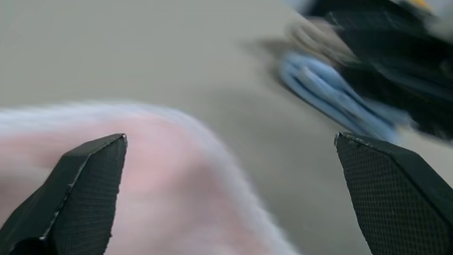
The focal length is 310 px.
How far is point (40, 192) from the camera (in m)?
0.065
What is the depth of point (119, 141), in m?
0.100
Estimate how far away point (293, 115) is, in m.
0.347
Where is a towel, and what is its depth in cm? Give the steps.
Location: (316, 83)
Opposite edges: (281, 62), (398, 134)
Apparent span = √((398 - 281)² + (134 - 62)²) = 137 px
True span ≈ 16.3 cm
Depth = focal length · true span / apparent span = 310 · 16.3 / 137 = 36.9 cm
